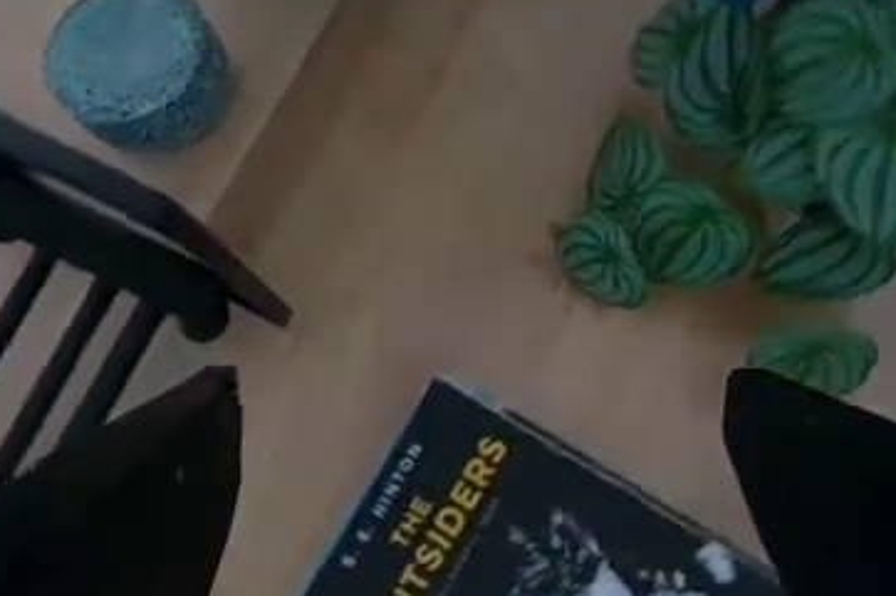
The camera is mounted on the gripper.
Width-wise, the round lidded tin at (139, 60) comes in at 6.6 centimetres.
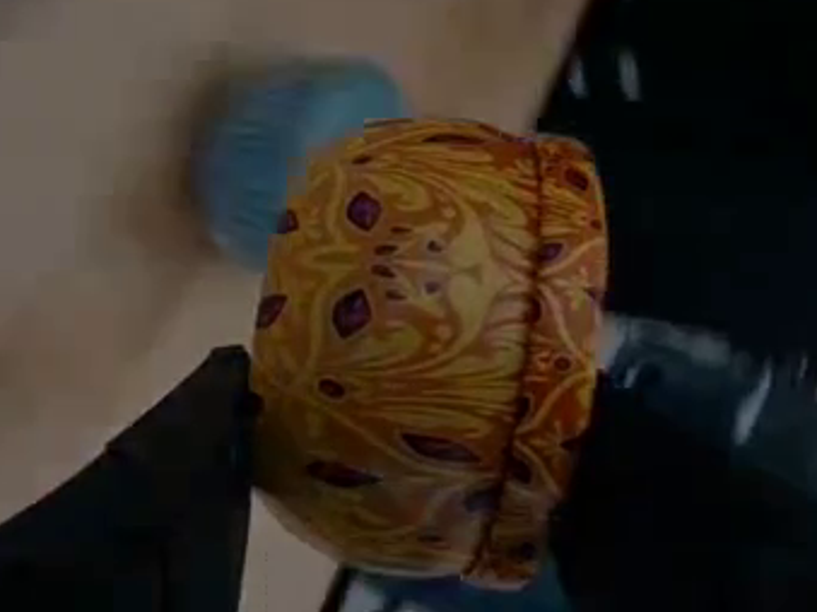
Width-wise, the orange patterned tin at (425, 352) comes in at 3.9 centimetres.
